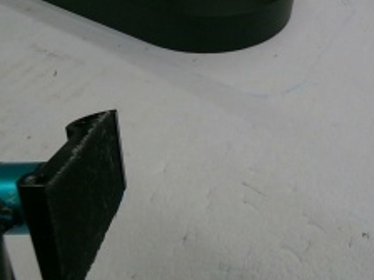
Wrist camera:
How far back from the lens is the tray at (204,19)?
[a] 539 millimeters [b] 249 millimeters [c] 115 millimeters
[b]
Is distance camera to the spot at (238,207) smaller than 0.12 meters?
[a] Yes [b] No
[b]
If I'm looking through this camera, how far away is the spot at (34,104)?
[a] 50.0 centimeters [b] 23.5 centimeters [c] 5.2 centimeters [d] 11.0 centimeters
[b]
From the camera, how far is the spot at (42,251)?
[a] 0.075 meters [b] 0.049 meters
[a]
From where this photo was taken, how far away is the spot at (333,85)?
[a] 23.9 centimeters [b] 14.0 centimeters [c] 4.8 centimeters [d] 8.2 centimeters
[a]
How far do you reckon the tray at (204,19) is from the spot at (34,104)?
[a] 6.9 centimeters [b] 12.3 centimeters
[b]
